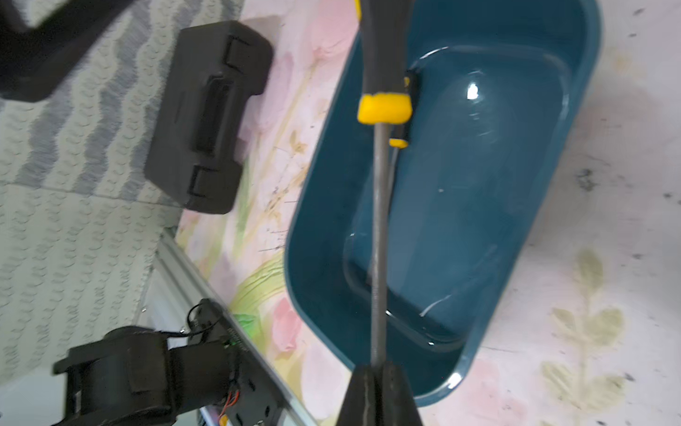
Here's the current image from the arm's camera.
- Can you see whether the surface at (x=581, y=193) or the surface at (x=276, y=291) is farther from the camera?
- The surface at (x=276, y=291) is the more distant one.
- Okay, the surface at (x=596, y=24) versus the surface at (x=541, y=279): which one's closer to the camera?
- The surface at (x=596, y=24), by the look of it.
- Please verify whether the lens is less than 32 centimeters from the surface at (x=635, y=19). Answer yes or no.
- Yes
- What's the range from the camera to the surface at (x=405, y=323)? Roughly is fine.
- That's 25 centimeters.
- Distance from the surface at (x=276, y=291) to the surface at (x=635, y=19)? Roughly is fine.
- Estimated: 38 centimeters.
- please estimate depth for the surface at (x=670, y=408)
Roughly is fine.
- Estimated at 15 centimeters.
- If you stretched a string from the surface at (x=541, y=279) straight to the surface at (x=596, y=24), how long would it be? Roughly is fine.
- Looks like 14 centimeters.
